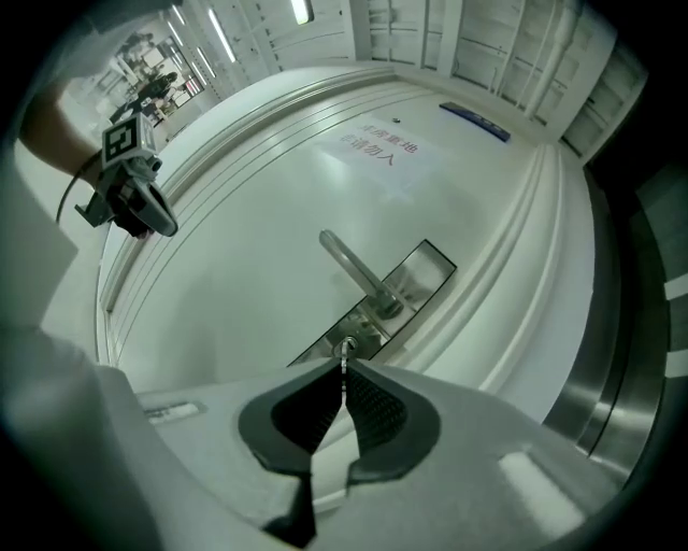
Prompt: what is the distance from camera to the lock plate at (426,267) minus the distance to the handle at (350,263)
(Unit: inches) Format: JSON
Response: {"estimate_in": 1.9}

